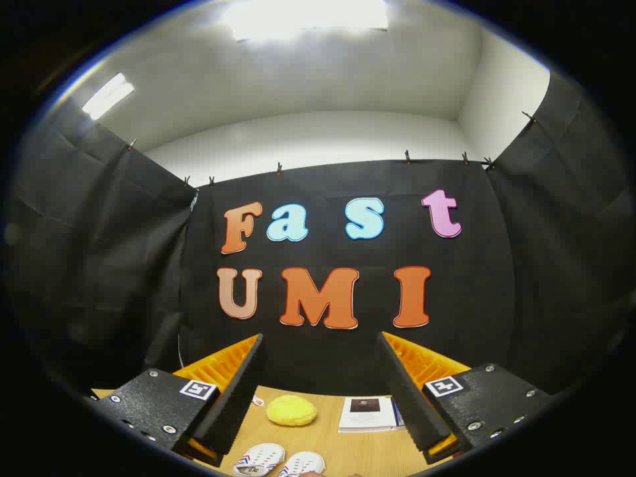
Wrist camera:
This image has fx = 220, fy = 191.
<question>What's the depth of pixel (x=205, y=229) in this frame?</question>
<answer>about 1.38 meters</answer>
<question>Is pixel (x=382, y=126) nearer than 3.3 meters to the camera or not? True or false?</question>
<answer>true</answer>
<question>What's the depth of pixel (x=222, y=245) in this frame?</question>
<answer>about 1.28 meters</answer>
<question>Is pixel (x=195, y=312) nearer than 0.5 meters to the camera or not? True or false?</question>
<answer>false</answer>
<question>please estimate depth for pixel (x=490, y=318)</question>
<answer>about 0.70 meters</answer>
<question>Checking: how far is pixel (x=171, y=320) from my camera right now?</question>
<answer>about 1.03 meters</answer>
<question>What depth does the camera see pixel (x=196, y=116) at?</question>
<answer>about 2.25 meters</answer>
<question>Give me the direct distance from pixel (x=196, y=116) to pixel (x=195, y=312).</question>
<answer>about 2.92 meters</answer>
